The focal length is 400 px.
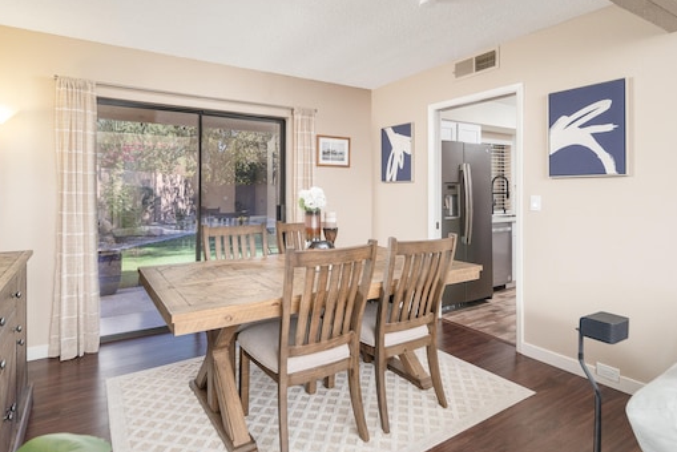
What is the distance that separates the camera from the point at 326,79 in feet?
14.3

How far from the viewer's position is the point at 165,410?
2295 millimetres

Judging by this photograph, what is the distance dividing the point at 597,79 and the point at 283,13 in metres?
2.18

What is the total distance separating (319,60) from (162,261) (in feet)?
7.80

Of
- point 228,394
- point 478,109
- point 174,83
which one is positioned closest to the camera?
point 228,394

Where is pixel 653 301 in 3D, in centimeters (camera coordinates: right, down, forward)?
(194, 47, 268)

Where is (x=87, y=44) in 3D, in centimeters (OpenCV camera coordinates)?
(-206, -148, 320)

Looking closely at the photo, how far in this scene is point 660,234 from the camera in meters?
2.65

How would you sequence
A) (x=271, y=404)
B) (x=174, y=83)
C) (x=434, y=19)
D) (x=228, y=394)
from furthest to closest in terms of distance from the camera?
1. (x=174, y=83)
2. (x=434, y=19)
3. (x=271, y=404)
4. (x=228, y=394)

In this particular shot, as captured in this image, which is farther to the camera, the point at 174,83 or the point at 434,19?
the point at 174,83

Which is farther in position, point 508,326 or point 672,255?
point 508,326

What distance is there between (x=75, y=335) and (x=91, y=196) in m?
1.13

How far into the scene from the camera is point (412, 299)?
7.47ft

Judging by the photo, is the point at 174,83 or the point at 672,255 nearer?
the point at 672,255

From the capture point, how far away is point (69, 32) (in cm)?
304

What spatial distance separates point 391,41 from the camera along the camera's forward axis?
3.43 meters

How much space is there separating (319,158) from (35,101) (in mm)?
2628

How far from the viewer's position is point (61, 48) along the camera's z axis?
3.10 meters

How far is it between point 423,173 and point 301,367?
2849 mm

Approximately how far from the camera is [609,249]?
288 cm

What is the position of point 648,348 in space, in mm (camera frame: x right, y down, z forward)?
(1930, 779, 2684)

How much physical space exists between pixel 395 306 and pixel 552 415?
1143 millimetres

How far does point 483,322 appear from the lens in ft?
13.6
